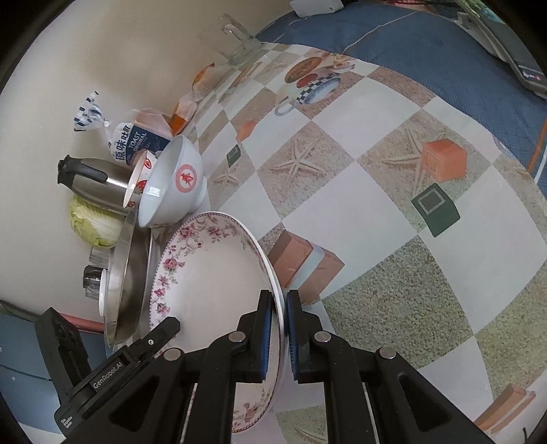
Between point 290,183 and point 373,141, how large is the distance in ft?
0.223

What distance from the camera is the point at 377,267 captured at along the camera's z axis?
0.332 feet

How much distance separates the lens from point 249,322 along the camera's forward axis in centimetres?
9.5

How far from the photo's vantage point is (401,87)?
106 mm

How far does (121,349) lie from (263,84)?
12.93 inches

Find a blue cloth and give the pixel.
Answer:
(427, 44)

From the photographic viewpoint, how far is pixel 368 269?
10.4 cm

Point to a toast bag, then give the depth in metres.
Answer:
(136, 140), 0.341 metres

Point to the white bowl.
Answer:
(174, 184)

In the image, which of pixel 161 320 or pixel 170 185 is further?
pixel 161 320

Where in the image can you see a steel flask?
(99, 184)

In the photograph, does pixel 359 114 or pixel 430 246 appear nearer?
pixel 430 246

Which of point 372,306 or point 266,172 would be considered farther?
point 266,172

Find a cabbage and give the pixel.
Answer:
[95, 225]

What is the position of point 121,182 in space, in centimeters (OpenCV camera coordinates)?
(-40.6, -15.2, 41.9)

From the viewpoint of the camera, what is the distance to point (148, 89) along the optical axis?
363 millimetres

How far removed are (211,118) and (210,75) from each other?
0.164m

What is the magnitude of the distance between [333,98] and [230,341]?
187 millimetres

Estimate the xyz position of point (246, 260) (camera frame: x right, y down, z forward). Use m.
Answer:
(-0.023, 0.015, 0.156)

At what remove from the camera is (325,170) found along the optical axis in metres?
0.135

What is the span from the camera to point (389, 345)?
0.086 meters

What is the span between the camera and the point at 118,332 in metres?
0.175

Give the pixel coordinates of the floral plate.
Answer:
(212,273)
